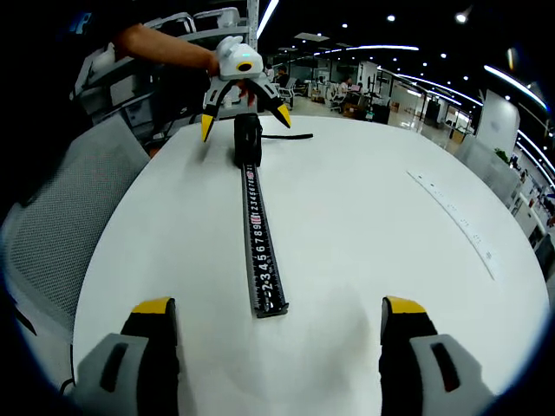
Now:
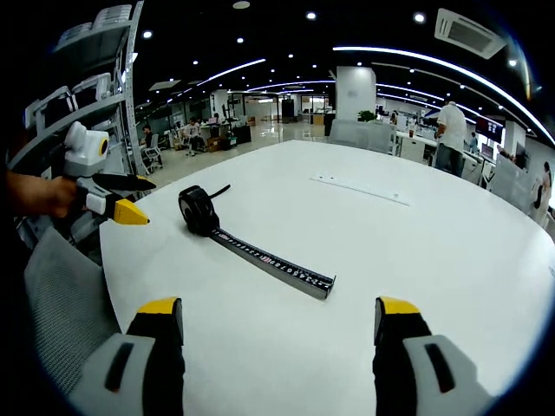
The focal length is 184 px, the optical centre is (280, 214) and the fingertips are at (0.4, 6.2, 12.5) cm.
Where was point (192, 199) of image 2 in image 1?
[245, 122]
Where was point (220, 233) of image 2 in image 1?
[251, 170]
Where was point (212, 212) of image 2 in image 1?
[256, 144]
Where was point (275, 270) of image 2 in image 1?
[248, 237]
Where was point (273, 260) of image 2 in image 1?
[261, 225]
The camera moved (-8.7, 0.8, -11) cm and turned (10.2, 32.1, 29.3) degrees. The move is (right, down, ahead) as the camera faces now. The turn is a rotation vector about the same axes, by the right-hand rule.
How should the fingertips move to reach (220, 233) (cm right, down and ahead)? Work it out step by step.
Same point in image 1: (251, 170)
Lens distortion: small
Without the rotation = (251, 170) rotated by (-10.2, -32.1, -29.3) degrees = (110, 252)
Shift in x = 110 - 220 = -110 px
Pixels from centre = 110 - 280 = -170 px
Depth = (focal length × move right - pixels from centre × move ahead) / shift = (184 × (-8.7) - (-170) × (-11)) / (-110) = (-1600.8 - 1870) / (-110) = -3470.8 / (-110) = 31.6 cm
Right of the camera ≈ -10.7 cm
Down from the camera ≈ 3.5 cm
From the fingertips = (right, down, depth) - fingertips = (-10.7, 3.5, 31.6) - (0.4, 6.2, 12.5) = (-11.1, -2.7, 19.1) cm
Would closing now pinch that exact spot? no
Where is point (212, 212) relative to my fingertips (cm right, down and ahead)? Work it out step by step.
Same point in image 1: (256, 144)
Lens distortion: small
Without the rotation = (256, 144) rotated by (-10.2, -32.1, -29.3) degrees = (102, 220)
Shift in x = 102 - 212 = -110 px
Pixels from centre = 102 - 280 = -178 px
Depth = (focal length × move right - pixels from centre × move ahead) / shift = (184 × (-8.7) - (-178) × (-11)) / (-110) = (-1600.8 - 1958) / (-110) = -3558.8 / (-110) = 32.4 cm
Right of the camera ≈ -12.7 cm
Down from the camera ≈ -0.2 cm
From the fingertips = (right, down, depth) - fingertips = (-12.7, -0.2, 32.4) - (0.4, 6.2, 12.5) = (-13.1, -6.4, 19.9) cm
Would closing now pinch that exact spot? no
